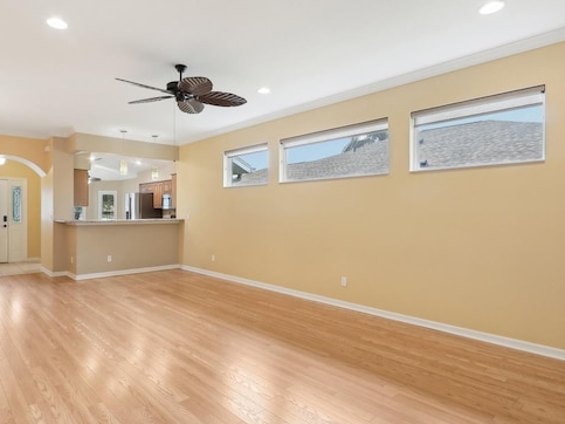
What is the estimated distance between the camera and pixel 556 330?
323 cm

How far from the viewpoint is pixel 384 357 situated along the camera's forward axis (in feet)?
10.0

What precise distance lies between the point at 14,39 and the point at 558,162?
4.95 m

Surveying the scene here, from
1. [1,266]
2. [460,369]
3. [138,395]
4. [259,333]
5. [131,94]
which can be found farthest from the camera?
[1,266]

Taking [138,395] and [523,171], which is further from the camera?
[523,171]

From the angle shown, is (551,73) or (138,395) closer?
(138,395)

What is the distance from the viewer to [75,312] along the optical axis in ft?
13.1

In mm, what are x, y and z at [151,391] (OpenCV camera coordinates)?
(-920, 1255, 2280)

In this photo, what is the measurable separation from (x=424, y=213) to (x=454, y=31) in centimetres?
179

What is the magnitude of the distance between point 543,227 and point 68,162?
737 centimetres

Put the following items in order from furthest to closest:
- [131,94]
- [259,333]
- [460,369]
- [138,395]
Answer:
[131,94] > [259,333] > [460,369] > [138,395]

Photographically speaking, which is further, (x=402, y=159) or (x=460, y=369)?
(x=402, y=159)

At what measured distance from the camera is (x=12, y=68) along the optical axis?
3390 mm

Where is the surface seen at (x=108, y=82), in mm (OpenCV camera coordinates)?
(-2116, -1565, 3908)

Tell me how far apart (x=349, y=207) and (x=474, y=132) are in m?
1.59

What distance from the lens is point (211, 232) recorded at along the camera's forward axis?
6627 millimetres

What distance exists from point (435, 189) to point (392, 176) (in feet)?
1.68

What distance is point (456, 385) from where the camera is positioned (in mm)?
2632

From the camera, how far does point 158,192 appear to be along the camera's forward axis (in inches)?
388

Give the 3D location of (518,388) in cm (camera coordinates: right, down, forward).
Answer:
(169, 127, 265)

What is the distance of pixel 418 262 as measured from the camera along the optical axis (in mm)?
3993

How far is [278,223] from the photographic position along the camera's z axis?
544 cm

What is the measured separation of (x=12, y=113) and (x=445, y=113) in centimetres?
608
